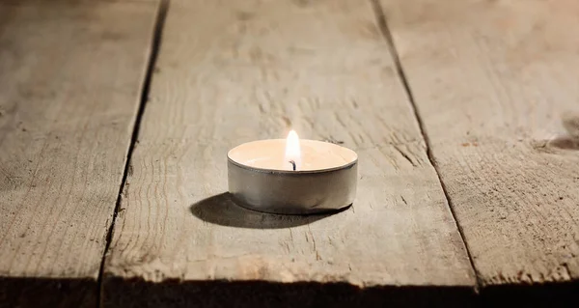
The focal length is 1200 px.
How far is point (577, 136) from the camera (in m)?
0.43
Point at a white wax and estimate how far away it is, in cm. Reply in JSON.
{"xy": [278, 154], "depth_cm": 38.5}
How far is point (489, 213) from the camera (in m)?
0.36
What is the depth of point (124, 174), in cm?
39.1
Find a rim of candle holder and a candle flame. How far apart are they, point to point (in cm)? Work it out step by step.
Rim of candle holder: pixel (291, 171), depth ~ 34.7 cm
Candle flame: pixel (292, 152), depth ~ 36.4 cm
Difference across the image ~ 0.6 cm
Depth difference = 36.4 - 34.7 = 1.7 cm
Straight-line distance = sqrt(difference across the image**2 + depth difference**2) = sqrt(0.6**2 + 1.7**2) = 1.8 cm
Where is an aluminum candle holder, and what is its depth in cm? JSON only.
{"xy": [292, 176], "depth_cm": 34.7}
